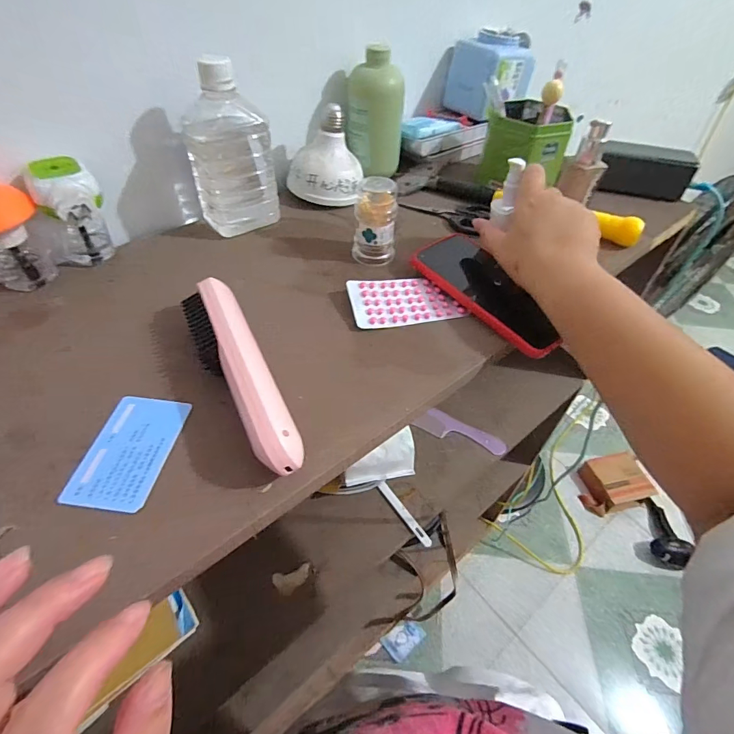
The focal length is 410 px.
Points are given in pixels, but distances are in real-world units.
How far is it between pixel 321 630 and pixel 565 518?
42.44 inches

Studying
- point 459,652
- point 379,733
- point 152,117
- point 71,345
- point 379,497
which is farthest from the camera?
point 459,652

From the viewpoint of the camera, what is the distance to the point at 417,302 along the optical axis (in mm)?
403

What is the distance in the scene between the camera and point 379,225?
1.366 ft

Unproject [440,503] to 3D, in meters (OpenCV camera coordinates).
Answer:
(0.115, 0.216, 0.651)

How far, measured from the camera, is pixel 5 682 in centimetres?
13.5

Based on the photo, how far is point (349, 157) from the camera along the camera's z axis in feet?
1.678

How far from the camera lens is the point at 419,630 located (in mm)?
1215

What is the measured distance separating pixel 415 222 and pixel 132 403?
371 millimetres

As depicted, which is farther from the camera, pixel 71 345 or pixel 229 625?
pixel 229 625

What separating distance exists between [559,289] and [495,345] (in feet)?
0.225

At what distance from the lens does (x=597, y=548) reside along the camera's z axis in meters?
1.385

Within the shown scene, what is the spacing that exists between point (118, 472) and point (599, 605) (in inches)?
58.89

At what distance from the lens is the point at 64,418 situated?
0.993 feet

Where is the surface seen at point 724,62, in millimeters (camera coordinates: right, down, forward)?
(1305, -1110, 1507)

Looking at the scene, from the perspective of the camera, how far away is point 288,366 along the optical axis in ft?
1.086

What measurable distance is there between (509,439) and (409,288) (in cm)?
43.0

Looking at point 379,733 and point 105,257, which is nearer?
point 379,733

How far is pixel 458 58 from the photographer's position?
1.965 feet

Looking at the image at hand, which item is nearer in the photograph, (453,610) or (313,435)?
(313,435)

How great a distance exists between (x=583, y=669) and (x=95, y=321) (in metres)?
1.508

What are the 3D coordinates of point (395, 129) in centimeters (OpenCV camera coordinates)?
(3.7, -31.3, 54.4)

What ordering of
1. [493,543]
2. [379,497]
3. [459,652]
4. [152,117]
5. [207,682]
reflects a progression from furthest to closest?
[493,543] > [459,652] > [379,497] > [207,682] > [152,117]
